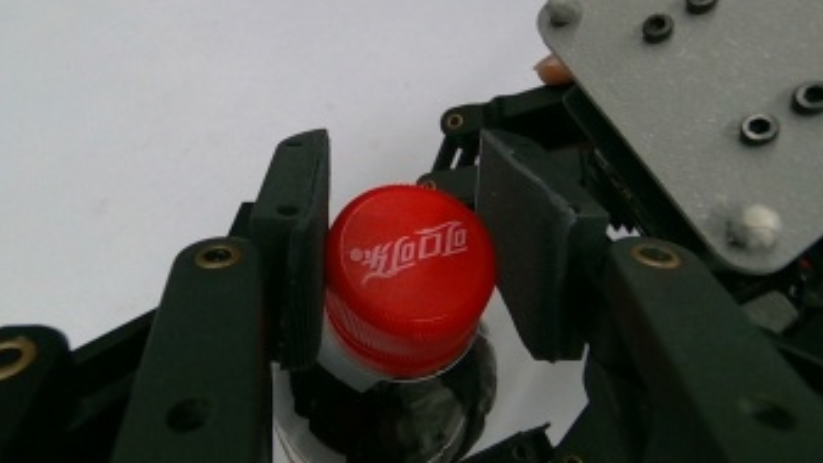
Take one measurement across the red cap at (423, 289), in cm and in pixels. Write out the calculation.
Physical span ≈ 3.0 cm
Edges: (328, 284), (491, 293)
Apparent span = √((491 - 328)² + (293 - 284)²) = 163 px
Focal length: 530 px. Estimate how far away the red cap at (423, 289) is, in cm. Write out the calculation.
Distance = focal length · physical span / apparent span = 530 · 3.0 / 163 = 9.8 cm
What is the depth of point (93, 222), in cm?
29.3
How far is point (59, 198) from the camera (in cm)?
29.8
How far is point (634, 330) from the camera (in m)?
0.062
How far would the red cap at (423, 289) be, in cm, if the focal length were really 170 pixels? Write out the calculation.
Distance = focal length · physical span / apparent span = 170 · 3.0 / 163 = 3.1 cm
